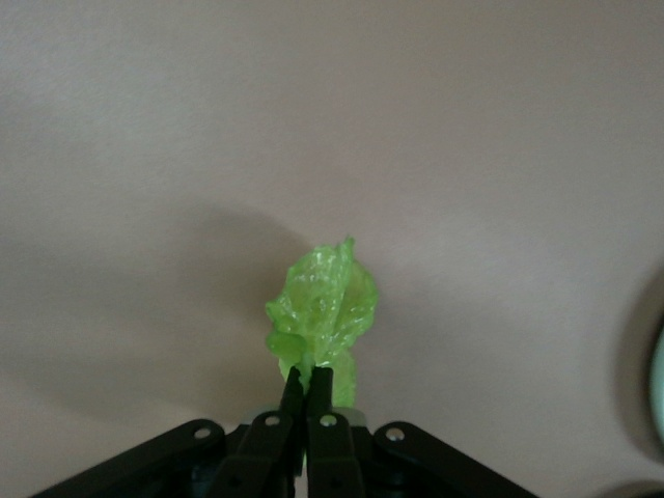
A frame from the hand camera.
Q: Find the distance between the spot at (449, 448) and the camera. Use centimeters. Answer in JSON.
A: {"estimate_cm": 10.5}
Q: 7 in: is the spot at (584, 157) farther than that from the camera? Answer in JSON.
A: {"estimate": true}
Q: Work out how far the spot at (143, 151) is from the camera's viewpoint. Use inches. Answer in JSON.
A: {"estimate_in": 8.6}
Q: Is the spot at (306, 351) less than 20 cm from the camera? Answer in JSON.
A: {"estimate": true}
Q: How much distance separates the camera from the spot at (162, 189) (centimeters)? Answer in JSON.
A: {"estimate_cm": 22.2}
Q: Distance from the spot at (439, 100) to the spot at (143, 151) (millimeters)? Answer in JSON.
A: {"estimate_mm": 177}
